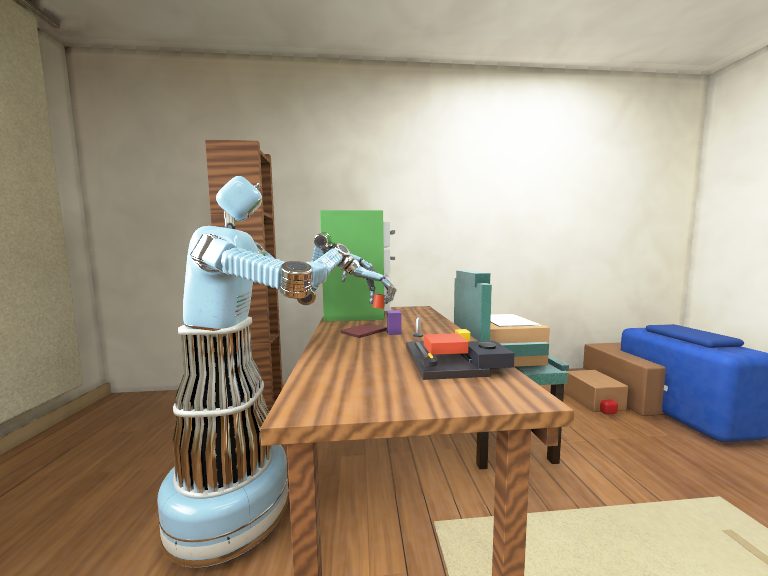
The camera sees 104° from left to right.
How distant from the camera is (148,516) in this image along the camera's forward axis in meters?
1.276

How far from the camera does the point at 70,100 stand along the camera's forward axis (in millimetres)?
2181

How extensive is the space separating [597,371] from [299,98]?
3.125 meters

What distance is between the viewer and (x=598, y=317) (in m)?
2.738

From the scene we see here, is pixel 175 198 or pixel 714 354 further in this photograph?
pixel 175 198

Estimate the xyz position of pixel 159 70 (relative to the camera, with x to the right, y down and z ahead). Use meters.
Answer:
(-1.657, -1.605, 2.211)

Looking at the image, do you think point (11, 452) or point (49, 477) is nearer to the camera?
point (49, 477)

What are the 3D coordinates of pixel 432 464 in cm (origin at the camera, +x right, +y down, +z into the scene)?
(25.5, 92.7, 157.3)

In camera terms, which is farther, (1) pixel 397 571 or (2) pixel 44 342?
(2) pixel 44 342

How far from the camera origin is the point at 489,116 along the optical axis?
2454 millimetres

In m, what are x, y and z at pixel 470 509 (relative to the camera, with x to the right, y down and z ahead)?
(0.374, 0.957, 1.294)

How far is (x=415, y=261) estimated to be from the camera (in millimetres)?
2535

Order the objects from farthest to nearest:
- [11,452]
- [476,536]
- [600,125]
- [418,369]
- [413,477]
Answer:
[600,125] → [11,452] → [413,477] → [476,536] → [418,369]

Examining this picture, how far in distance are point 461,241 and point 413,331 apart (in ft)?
4.592

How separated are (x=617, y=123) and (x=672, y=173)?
2.254ft

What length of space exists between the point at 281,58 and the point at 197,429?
2.550 metres

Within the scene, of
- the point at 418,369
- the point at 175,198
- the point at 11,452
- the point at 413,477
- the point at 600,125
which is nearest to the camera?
the point at 418,369

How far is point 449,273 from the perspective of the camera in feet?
8.437

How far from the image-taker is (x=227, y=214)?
1.126 metres

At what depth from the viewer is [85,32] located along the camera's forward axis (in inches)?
79.24

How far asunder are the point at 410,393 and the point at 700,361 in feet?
6.785

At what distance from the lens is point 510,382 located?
2.748 feet

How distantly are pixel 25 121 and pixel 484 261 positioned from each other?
3.151 metres
